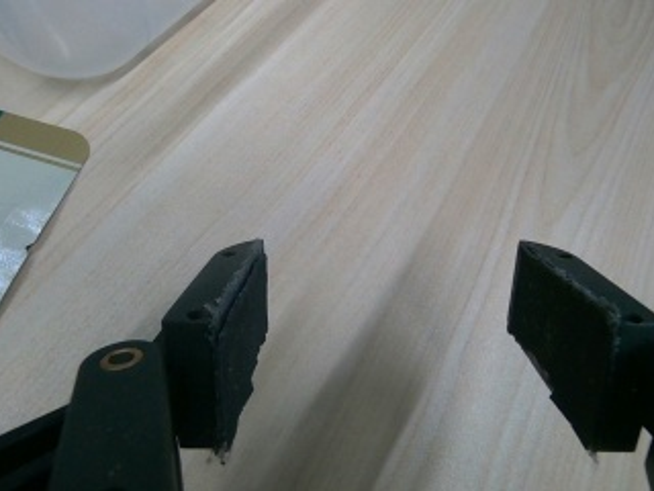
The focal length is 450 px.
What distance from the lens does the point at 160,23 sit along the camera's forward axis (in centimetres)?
15.2

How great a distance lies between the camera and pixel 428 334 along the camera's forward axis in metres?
0.132

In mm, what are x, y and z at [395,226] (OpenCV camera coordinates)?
(23, -6, 146)

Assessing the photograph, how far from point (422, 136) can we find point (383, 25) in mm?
57

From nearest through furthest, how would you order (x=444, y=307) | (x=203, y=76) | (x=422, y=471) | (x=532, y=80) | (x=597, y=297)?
(x=597, y=297), (x=422, y=471), (x=444, y=307), (x=203, y=76), (x=532, y=80)

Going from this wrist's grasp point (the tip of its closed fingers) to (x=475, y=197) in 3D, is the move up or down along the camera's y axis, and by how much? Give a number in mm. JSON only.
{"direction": "up", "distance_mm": 25}

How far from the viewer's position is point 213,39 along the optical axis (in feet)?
0.544

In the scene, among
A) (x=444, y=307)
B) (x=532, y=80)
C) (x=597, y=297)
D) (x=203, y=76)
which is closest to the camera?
(x=597, y=297)

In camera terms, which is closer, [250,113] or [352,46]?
[250,113]

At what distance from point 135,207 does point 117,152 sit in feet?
0.067

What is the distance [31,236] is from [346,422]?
0.100m

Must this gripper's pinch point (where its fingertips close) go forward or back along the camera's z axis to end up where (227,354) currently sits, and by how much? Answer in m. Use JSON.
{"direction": "back", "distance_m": 0.039}

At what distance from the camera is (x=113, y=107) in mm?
147

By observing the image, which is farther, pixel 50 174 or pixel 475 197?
pixel 475 197

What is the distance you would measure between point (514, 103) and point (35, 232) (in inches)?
6.85

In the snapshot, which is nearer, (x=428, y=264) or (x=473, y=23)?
(x=428, y=264)

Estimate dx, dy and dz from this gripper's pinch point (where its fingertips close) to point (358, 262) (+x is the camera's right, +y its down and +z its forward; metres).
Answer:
(-0.006, -0.002, 0.026)

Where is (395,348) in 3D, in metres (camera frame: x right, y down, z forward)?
(0.020, 0.030, 0.129)

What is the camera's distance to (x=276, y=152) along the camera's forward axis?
15.0 centimetres

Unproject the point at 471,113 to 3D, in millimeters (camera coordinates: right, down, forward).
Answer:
(57, -52, 172)

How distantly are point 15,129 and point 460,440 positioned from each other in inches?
6.24

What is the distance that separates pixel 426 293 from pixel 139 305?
0.272ft

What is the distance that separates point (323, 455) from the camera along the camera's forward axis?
11.5 cm

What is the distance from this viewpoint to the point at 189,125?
14.9 centimetres

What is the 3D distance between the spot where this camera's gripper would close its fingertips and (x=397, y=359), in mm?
30

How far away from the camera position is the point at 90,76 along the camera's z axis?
14.2 cm

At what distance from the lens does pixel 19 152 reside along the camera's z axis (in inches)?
5.30
